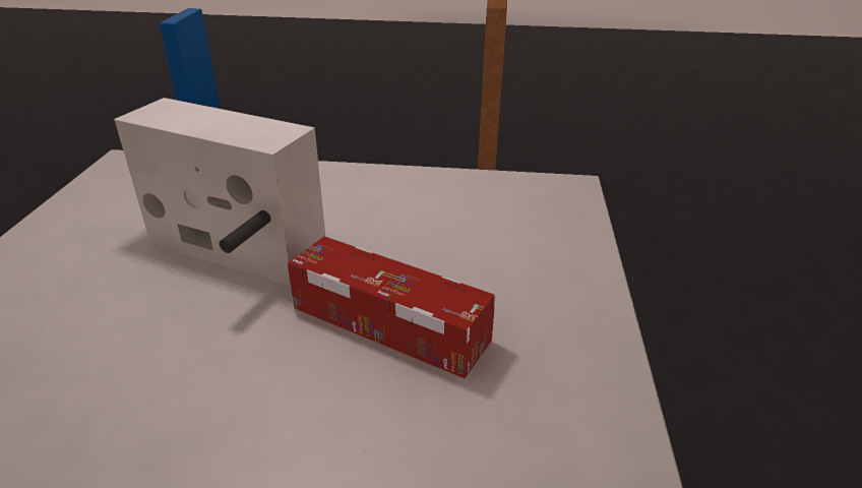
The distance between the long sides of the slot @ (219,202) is 0.012m.
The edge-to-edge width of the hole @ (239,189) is 0.035m.
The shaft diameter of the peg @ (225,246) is 0.015m.
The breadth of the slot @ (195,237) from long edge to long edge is 0.025m.
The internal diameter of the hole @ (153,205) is 0.033m.
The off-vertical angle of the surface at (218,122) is 90 deg.
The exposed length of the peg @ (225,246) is 0.064m.
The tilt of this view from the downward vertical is 57 deg.
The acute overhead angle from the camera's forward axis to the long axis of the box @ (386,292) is 61 deg.
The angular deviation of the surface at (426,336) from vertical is 0 deg.
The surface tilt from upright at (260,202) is 0 deg.
